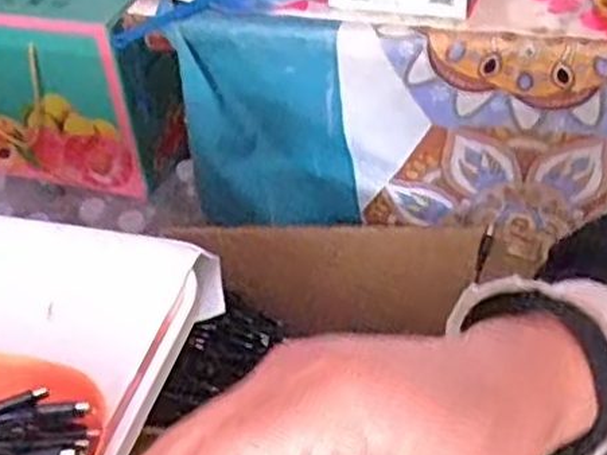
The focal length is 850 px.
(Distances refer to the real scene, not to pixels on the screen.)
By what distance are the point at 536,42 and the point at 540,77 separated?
2.8cm

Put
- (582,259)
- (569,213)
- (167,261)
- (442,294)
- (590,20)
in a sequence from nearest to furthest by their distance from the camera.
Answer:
(582,259), (167,261), (590,20), (569,213), (442,294)

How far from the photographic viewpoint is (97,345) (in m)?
0.485

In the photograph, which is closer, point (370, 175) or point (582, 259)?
point (582, 259)

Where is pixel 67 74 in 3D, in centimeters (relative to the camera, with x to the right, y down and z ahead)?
(-25.9, -16.8, 93.4)

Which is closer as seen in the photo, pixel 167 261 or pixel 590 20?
pixel 167 261

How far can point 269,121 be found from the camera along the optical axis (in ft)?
2.597

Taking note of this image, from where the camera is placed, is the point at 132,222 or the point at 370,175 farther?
the point at 132,222

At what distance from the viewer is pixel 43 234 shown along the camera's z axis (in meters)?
0.573

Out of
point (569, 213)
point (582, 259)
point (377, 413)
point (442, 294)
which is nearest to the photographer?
point (377, 413)

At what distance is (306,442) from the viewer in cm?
20.9

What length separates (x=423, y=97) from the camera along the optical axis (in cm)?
71.2

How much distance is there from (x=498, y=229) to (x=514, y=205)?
0.031 metres

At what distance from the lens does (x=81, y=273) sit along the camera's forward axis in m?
0.536

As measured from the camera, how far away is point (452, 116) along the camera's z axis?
720mm

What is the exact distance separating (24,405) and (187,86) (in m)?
0.419

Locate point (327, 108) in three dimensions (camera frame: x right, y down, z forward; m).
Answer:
(0.022, -0.106, 0.758)

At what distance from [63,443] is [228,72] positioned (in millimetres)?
422

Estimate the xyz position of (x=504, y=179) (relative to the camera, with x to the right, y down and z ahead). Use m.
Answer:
(0.179, -0.043, 0.759)

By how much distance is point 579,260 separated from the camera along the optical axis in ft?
1.076

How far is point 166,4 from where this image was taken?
2.424 ft

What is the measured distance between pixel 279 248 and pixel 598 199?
1.029 feet

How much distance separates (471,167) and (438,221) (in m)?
0.073
